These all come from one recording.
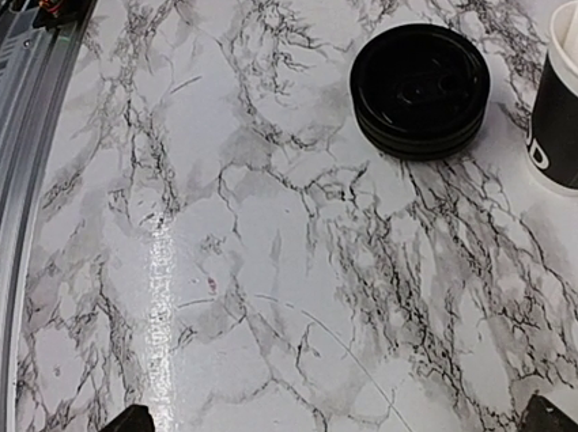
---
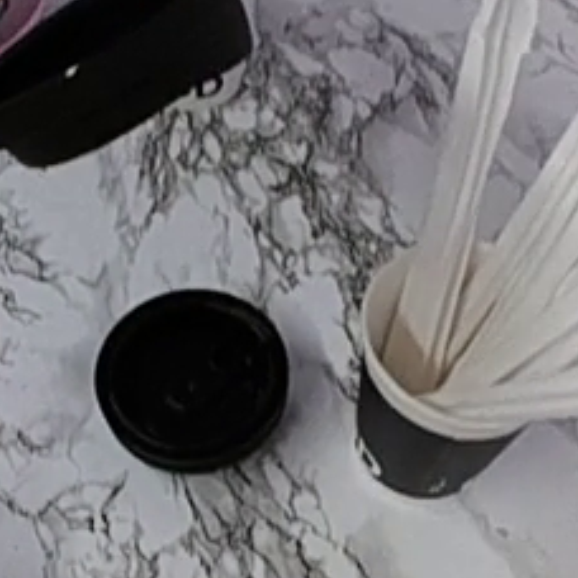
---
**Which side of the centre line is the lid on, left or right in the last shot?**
Left.

